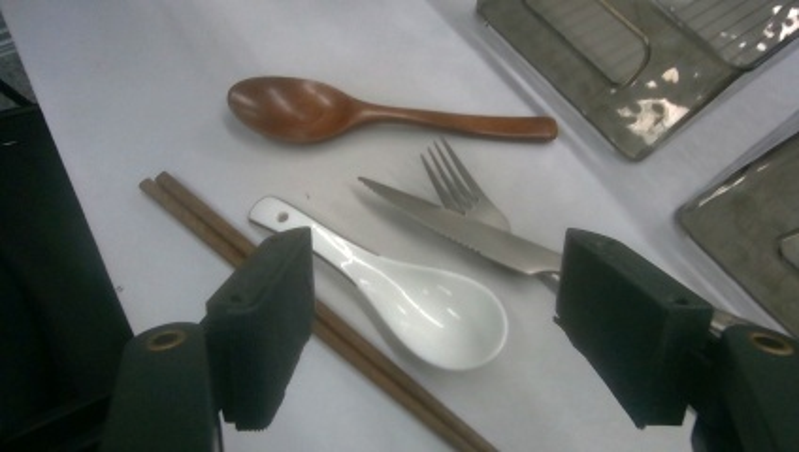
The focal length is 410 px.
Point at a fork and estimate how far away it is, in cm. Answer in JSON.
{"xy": [464, 200], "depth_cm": 21.8}
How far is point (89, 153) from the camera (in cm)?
21.3
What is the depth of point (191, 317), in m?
0.185
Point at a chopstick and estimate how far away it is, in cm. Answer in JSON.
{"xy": [178, 202], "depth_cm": 20.1}
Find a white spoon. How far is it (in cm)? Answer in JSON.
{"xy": [441, 313], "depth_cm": 18.3}
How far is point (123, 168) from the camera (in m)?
0.211
